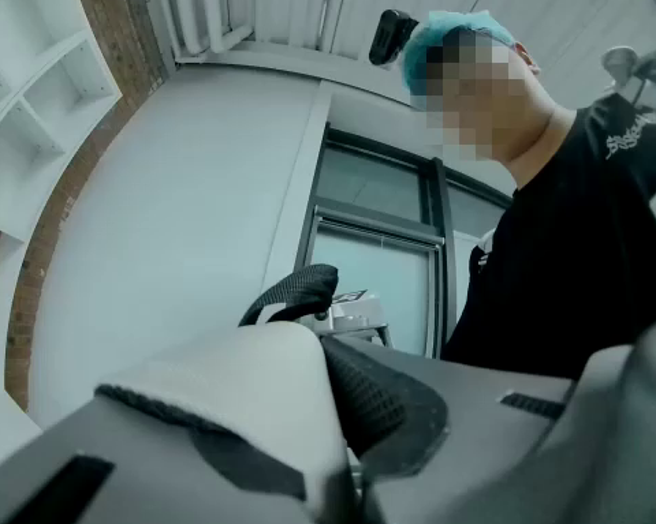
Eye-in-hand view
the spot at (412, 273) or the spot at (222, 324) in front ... the spot at (222, 324)
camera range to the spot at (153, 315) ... 610mm
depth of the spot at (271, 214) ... 803mm
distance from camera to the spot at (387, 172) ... 1533mm
